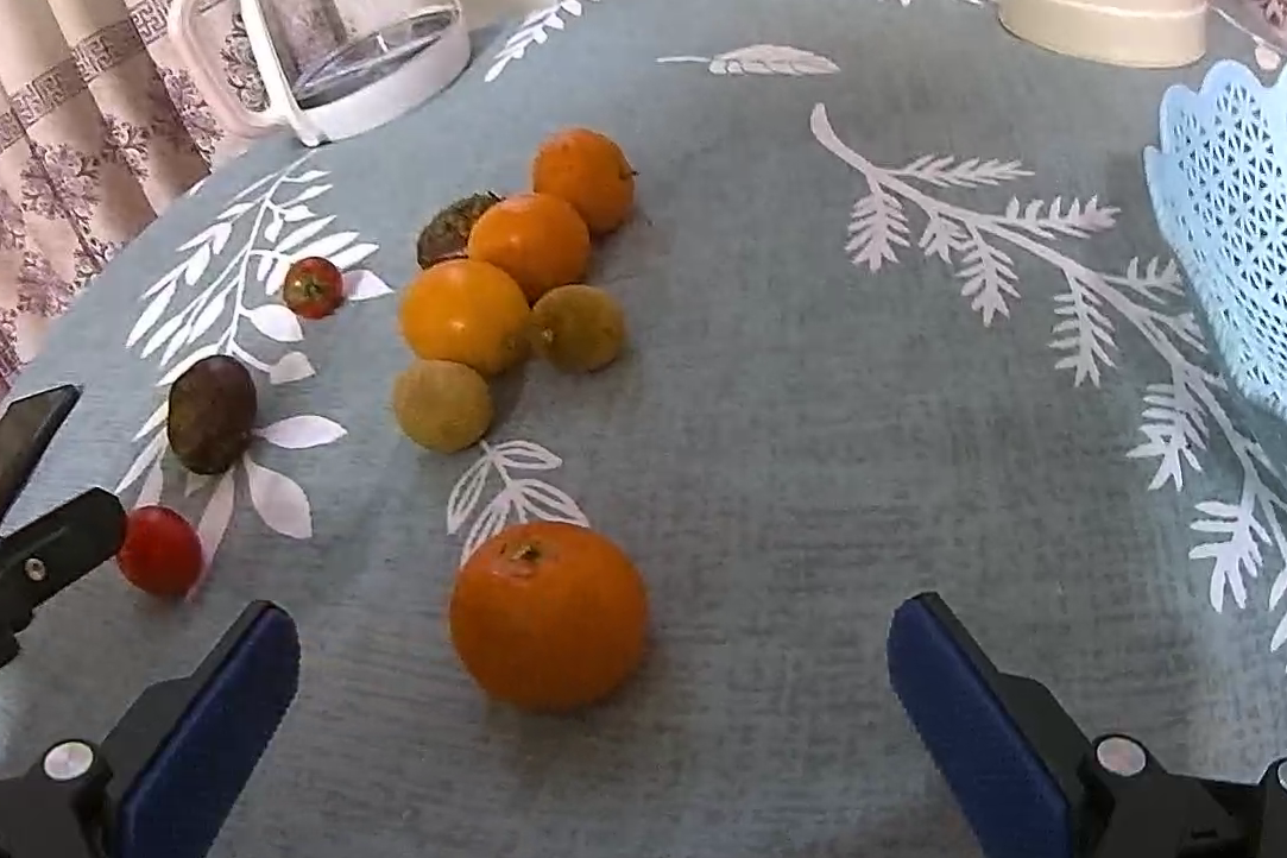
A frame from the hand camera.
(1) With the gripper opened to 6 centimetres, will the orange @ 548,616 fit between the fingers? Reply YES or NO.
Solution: YES.
